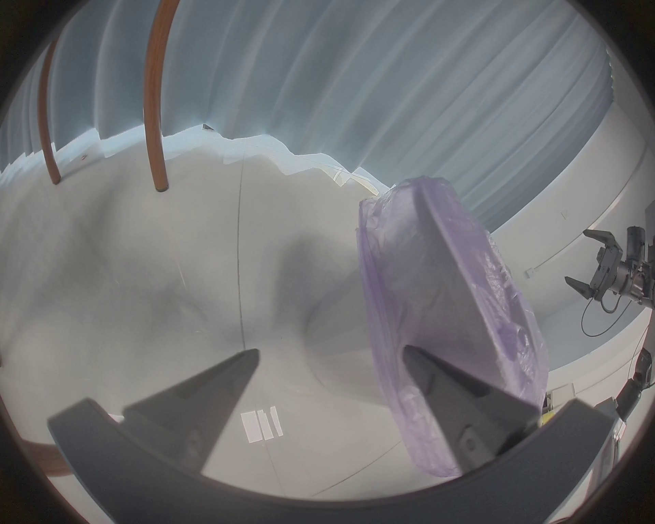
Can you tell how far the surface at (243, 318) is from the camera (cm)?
23.5 centimeters
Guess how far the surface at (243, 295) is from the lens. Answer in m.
0.253 meters
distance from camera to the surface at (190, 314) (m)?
0.200 meters
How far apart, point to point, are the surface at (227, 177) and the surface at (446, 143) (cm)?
83.8 centimeters
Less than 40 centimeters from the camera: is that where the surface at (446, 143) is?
no
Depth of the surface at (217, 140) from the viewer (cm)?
41.2 centimeters
